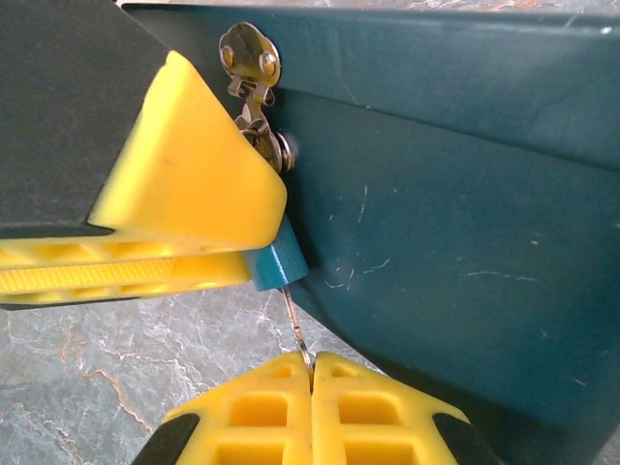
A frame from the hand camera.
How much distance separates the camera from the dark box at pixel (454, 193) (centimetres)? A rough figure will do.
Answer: 7 cm
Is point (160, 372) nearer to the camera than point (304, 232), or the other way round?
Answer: point (304, 232)
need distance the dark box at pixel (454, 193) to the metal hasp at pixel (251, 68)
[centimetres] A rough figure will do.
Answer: 5 cm
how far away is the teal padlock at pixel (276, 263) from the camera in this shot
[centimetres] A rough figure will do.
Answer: 9 cm
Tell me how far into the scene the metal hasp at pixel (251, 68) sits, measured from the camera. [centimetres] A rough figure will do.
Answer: 8 cm
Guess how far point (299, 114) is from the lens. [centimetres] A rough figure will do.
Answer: 8 cm
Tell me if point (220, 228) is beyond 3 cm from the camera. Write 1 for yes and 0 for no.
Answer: 1
